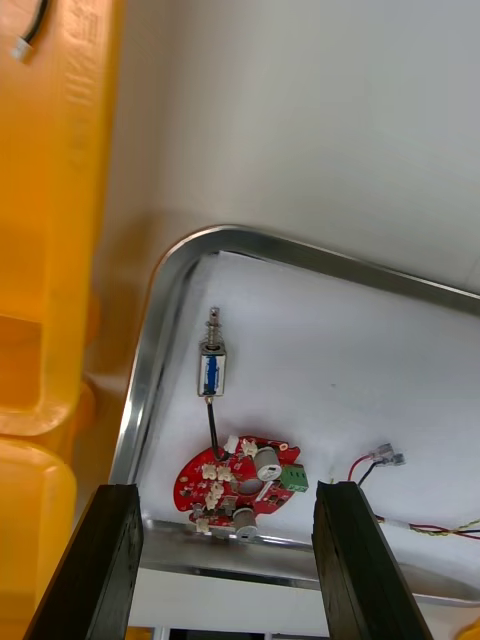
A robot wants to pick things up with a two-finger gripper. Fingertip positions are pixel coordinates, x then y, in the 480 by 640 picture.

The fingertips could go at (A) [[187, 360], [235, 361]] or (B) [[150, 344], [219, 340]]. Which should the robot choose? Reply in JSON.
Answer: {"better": "A", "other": "finger_hits_object"}

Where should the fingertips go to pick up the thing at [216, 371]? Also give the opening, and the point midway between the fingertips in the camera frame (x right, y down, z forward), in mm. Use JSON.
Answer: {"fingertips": [[179, 355], [243, 356]], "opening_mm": 37, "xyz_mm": [-11, 27, 233]}

